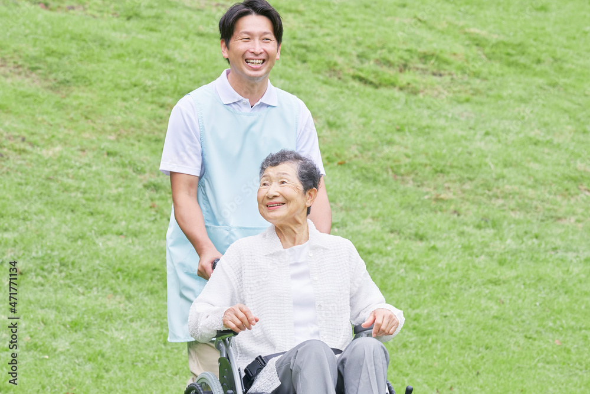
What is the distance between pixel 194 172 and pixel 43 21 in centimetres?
1261

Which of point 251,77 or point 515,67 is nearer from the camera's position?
point 251,77

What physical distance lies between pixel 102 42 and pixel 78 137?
126 inches

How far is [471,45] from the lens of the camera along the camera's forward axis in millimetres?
22141

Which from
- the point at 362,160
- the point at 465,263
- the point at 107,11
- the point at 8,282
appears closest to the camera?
the point at 8,282

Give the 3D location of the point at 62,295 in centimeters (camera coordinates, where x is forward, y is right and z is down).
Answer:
(1027, -187, 79)

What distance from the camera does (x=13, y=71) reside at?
16047 mm

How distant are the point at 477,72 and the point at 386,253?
28.2 feet

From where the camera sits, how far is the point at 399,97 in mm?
18719

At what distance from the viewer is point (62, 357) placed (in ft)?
28.9

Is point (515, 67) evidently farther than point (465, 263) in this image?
Yes

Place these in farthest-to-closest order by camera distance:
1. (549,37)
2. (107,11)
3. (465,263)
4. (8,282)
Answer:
(549,37) → (107,11) → (465,263) → (8,282)

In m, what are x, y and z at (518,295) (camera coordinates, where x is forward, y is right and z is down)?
(11.81, 2.07, 0.91)

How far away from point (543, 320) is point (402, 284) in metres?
1.38

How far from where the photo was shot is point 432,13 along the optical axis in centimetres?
2362

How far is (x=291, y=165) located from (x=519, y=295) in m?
6.94

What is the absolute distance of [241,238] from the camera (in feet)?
18.5

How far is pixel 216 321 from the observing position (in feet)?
15.6

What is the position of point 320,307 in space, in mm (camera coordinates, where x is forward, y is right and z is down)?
(5078, 100, 440)

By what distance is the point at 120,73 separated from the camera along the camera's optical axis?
1656cm

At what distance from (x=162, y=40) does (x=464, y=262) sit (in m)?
7.24

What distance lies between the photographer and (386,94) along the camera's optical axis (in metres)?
18.7

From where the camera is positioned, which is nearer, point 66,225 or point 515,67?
point 66,225
